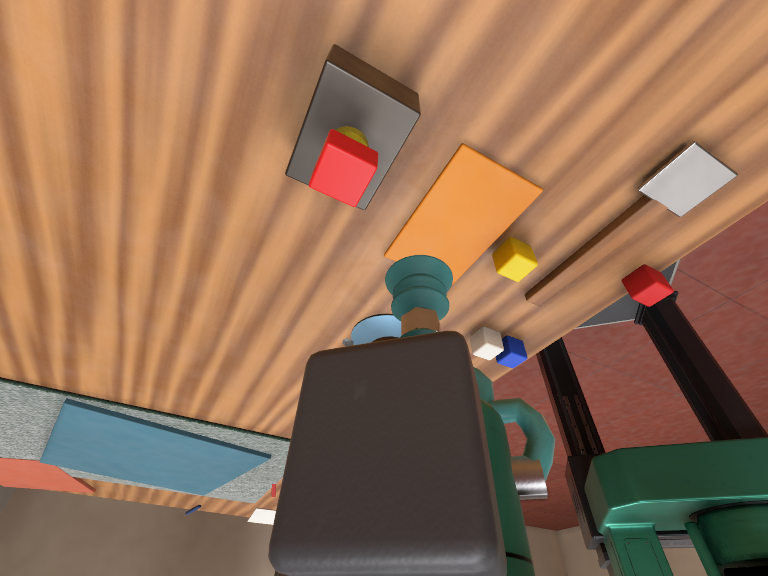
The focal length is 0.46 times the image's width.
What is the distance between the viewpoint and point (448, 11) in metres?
0.239

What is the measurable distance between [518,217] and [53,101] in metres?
0.403

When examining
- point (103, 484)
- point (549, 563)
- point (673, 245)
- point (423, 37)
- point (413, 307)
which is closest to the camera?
point (413, 307)

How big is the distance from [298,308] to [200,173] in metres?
0.194

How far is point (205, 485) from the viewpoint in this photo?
3.209 ft

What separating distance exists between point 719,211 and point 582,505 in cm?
75.0

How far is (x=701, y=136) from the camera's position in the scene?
0.293 meters

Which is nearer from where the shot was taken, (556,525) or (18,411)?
(18,411)

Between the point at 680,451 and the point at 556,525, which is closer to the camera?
the point at 680,451

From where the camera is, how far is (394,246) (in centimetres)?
37.8

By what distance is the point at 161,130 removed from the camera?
0.301m

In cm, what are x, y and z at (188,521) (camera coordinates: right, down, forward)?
(-164.6, 196.6, 307.1)

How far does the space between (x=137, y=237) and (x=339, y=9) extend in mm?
302

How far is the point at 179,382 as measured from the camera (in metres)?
0.609

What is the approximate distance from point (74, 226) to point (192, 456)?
63.2cm

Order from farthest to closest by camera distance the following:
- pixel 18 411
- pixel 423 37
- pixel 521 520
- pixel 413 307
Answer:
1. pixel 18 411
2. pixel 423 37
3. pixel 413 307
4. pixel 521 520

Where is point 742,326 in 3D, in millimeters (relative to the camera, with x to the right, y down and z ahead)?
(1610, 173, 1638)

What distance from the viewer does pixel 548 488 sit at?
3446mm

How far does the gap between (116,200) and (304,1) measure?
0.257 metres

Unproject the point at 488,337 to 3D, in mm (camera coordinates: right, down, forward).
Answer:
(133, 63, 464)

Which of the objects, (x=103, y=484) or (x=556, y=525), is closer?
(x=103, y=484)

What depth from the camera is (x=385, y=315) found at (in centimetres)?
46.2

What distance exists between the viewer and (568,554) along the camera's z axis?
451.2cm
